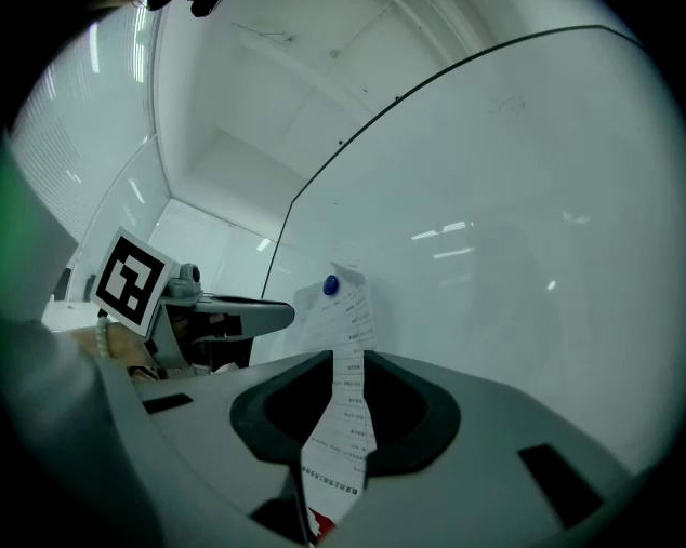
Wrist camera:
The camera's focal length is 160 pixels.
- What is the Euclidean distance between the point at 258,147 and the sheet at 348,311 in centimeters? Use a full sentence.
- The distance of the point at 258,147 from the sheet at 348,311 is about 335.7 centimeters.
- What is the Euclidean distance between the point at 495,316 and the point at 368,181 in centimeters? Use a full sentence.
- The distance of the point at 495,316 from the point at 368,181 is about 25.7 centimeters.
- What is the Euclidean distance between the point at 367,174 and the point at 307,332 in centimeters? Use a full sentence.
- The distance of the point at 367,174 from the point at 307,332 is about 28.5 centimeters.
